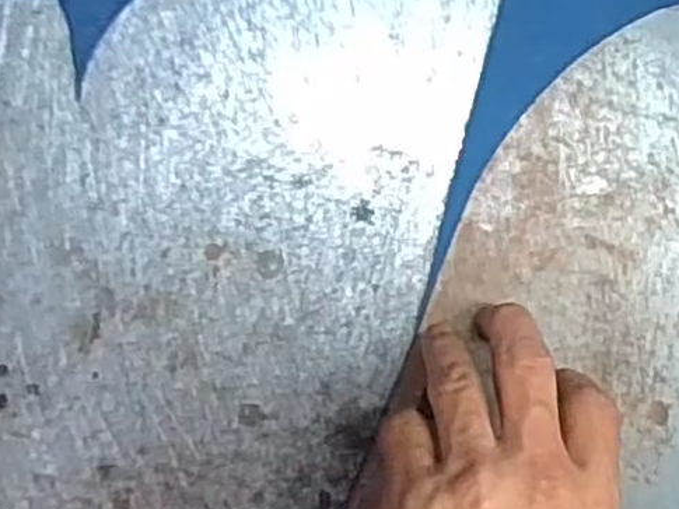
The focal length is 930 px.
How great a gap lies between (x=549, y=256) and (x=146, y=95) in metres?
0.16

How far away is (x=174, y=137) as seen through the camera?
358 mm

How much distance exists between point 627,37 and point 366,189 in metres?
0.11

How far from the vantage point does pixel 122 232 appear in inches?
14.18

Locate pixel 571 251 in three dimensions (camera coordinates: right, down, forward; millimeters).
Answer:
(90, -2, 353)

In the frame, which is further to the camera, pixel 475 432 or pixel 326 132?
pixel 326 132

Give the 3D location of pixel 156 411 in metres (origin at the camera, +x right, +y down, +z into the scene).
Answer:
(-0.067, 0.060, 0.361)

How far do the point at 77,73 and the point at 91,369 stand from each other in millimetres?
107

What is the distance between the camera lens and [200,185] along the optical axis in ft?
1.18

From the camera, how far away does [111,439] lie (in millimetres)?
362

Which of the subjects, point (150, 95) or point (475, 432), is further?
point (150, 95)

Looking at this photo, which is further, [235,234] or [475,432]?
[235,234]

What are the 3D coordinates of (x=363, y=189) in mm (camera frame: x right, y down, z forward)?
(10, -24, 358)

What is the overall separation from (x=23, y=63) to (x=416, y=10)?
141mm

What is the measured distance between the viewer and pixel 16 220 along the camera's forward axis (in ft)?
1.18

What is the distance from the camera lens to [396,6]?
354 millimetres

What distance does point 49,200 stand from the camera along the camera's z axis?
358 millimetres

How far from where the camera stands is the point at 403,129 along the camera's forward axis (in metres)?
0.36

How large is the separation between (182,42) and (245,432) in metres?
0.14

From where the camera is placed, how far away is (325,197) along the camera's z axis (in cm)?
35.8

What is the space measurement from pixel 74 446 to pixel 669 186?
0.805 ft
